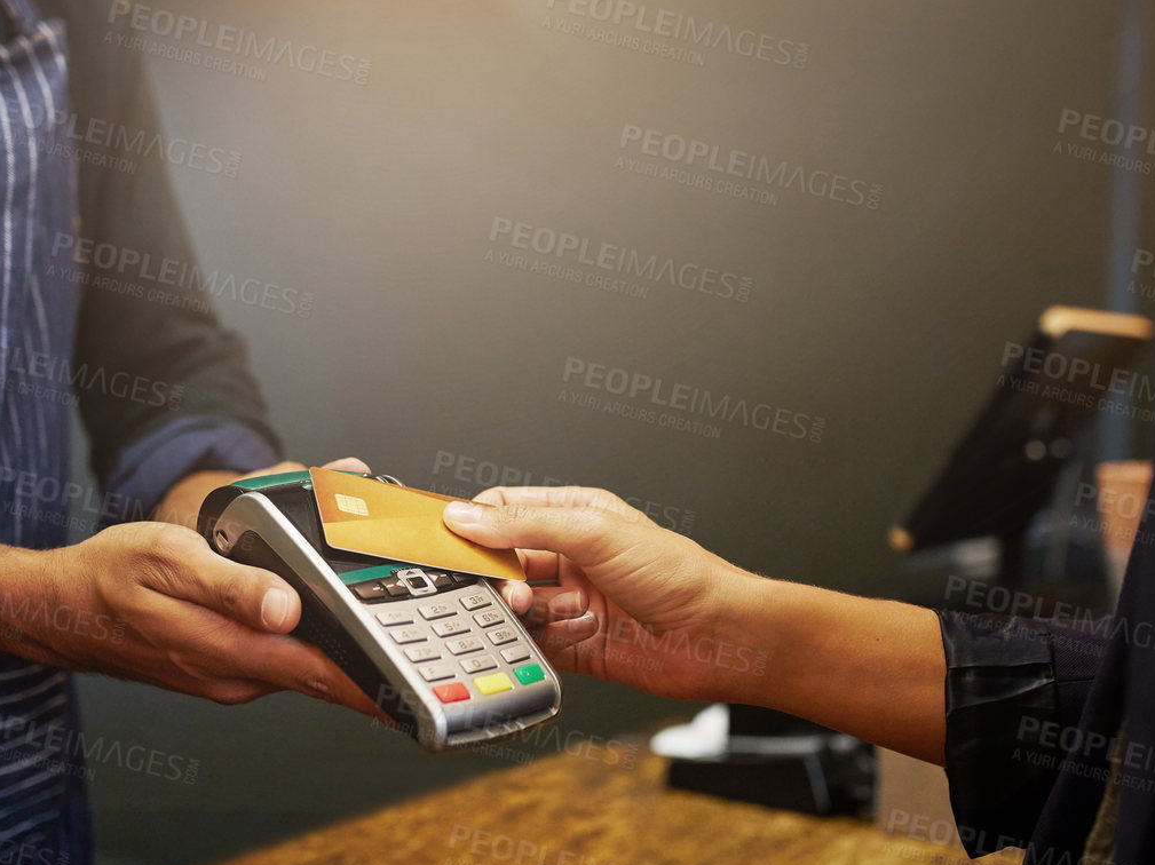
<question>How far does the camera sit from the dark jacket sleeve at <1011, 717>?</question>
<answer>56.4 centimeters</answer>
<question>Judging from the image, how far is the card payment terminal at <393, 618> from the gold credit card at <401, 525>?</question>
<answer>5.3 centimeters</answer>
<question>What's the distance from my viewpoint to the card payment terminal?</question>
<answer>52.8 centimeters</answer>
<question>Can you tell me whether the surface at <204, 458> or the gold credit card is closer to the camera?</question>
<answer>the gold credit card</answer>
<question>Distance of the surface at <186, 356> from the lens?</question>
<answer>81.4 centimeters</answer>
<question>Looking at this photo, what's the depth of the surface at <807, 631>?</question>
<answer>60.8 centimeters</answer>
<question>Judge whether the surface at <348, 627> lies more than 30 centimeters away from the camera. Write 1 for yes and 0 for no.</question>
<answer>1</answer>
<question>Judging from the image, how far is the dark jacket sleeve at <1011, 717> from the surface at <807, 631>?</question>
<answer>8.6 centimeters</answer>
